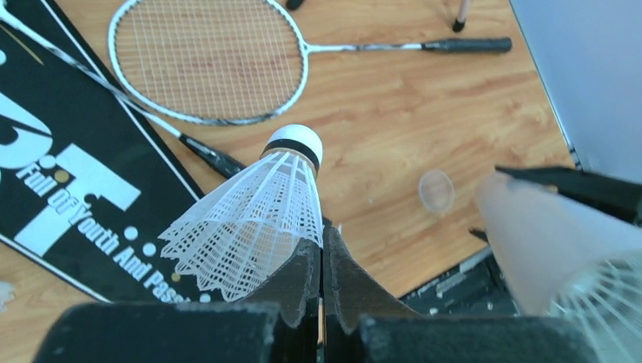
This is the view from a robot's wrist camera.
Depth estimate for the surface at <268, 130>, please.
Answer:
about 48.9 cm
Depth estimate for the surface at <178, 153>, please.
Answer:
about 43.6 cm
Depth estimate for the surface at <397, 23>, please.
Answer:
about 62.0 cm
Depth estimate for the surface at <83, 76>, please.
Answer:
about 40.1 cm
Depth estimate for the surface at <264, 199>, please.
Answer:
about 13.2 cm
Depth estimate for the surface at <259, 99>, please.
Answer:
about 48.9 cm
